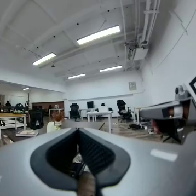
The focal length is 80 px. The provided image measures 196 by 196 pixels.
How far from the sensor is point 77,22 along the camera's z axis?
6.023 feet

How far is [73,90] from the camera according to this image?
595.8 cm

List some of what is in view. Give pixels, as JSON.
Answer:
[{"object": "vase", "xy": [57, 125]}]

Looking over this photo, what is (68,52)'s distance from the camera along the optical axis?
3107 mm

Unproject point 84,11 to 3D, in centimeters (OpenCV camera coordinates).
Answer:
(-22.1, -239.2, 156.6)

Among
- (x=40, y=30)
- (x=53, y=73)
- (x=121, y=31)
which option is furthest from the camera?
(x=53, y=73)

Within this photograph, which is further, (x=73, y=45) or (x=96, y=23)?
(x=73, y=45)

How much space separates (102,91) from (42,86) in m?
3.80

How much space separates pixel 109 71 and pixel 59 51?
3.35m

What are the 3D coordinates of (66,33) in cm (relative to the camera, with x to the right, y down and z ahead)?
(-100.3, -225.3, 219.4)

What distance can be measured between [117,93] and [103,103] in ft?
3.59

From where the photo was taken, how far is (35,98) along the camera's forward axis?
5359 mm

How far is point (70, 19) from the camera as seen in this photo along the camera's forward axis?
5.585ft

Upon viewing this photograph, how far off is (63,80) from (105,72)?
10.594ft

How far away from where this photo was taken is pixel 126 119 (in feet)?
15.51

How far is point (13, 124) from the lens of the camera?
2605 millimetres

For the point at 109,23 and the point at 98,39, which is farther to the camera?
the point at 98,39

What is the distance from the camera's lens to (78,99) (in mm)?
5866
